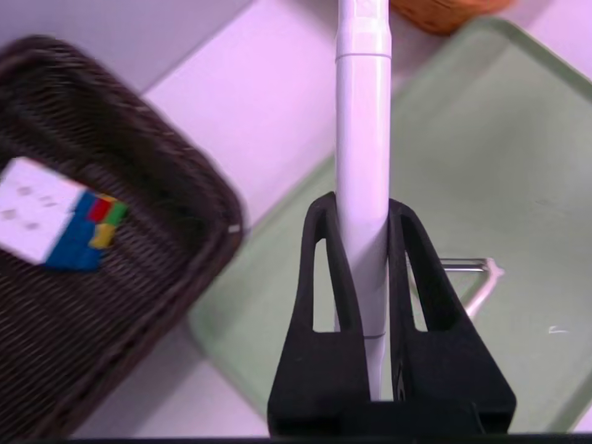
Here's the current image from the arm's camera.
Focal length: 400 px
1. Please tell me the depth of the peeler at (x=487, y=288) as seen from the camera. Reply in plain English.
From the lens, the peeler at (x=487, y=288) is about 11.4 in away.
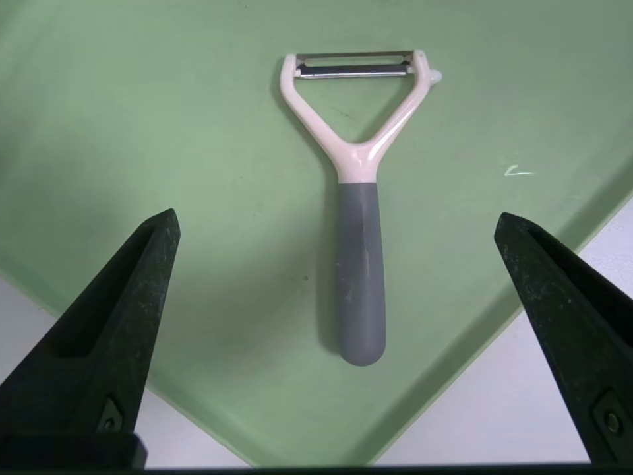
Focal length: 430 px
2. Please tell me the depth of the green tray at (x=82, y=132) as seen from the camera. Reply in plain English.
From the lens, the green tray at (x=82, y=132) is about 7.6 in away.
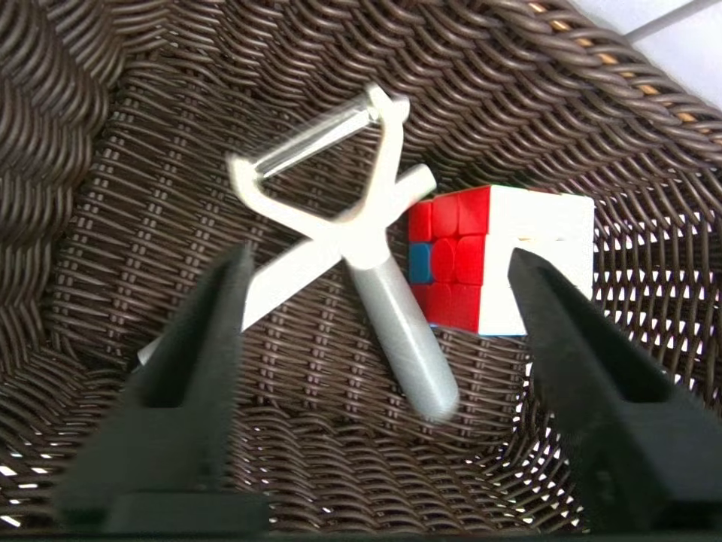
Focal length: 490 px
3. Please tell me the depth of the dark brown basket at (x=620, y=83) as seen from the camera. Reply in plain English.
From the lens, the dark brown basket at (x=620, y=83) is about 6.5 in away.
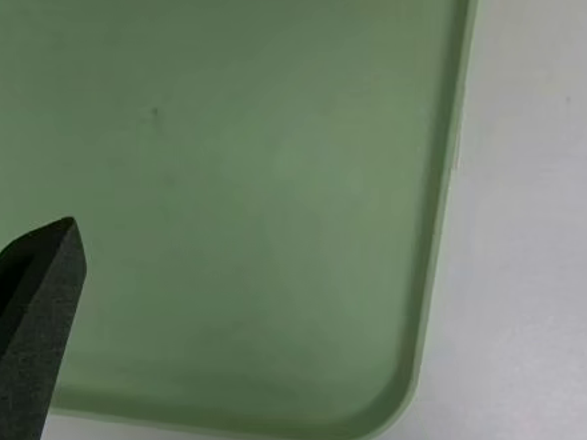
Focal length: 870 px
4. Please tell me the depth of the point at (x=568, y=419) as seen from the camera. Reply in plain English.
From the lens, the point at (x=568, y=419) is about 13.0 in away.
